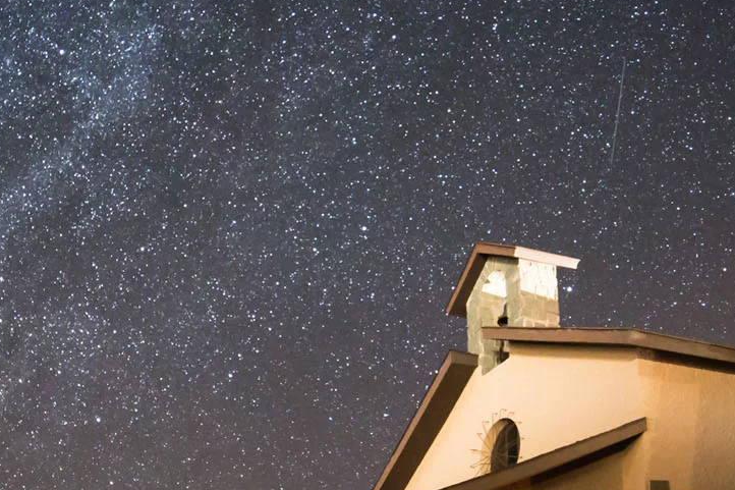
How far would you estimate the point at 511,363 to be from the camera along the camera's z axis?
20058mm

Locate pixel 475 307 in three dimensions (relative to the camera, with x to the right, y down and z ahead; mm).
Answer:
(2159, 1241, 22168)

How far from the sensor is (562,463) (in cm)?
1601

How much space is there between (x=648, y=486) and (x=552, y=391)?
306 centimetres

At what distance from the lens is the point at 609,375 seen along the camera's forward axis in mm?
17271

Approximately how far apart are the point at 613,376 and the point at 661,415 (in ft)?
3.31

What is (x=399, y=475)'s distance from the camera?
2404 centimetres

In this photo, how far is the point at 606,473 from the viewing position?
54.1 feet

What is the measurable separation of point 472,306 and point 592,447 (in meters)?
6.67

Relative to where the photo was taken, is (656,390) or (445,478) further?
(445,478)

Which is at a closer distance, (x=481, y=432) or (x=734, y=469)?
(x=734, y=469)

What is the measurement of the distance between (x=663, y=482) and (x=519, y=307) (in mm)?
5747

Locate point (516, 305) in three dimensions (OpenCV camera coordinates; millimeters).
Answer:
(2852, 1152, 21299)

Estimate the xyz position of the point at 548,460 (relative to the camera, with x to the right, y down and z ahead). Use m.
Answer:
(2.57, 3.07, 15.94)

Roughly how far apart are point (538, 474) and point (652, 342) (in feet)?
8.40

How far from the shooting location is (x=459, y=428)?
2183cm

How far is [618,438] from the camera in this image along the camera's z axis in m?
16.0

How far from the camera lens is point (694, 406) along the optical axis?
1678 centimetres

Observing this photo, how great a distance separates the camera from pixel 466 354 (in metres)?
21.5

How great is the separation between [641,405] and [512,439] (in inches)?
155

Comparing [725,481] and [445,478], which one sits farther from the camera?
[445,478]
